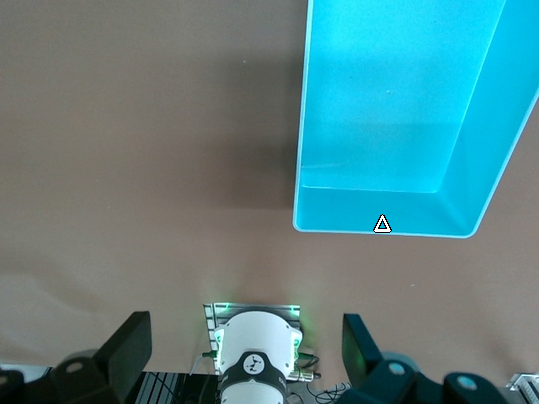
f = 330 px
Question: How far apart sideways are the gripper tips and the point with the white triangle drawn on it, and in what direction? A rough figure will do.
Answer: To be in line with the point with the white triangle drawn on it, the fingertips should slide 162 mm right.

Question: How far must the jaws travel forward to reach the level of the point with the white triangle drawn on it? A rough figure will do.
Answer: For the fingertips to be even with the point with the white triangle drawn on it, the arm must advance 273 mm.

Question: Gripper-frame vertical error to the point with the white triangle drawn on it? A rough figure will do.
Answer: According to the wrist camera, the point with the white triangle drawn on it sits relative to the claw's center line at 1 mm up.

